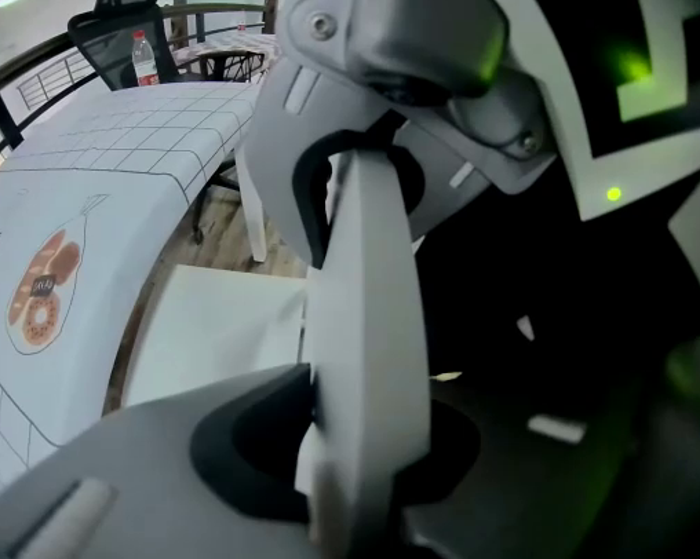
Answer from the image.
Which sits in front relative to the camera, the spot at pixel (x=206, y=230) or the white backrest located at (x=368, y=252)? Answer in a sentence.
Measured from the camera, the closer of the spot at pixel (x=206, y=230) and the white backrest located at (x=368, y=252) is the white backrest located at (x=368, y=252).

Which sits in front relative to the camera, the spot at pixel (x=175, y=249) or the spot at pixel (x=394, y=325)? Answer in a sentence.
Measured from the camera, the closer of the spot at pixel (x=175, y=249) and the spot at pixel (x=394, y=325) is the spot at pixel (x=394, y=325).

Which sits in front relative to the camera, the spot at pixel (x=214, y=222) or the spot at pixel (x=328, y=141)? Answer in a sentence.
Measured from the camera, the closer of the spot at pixel (x=214, y=222) and the spot at pixel (x=328, y=141) is the spot at pixel (x=328, y=141).

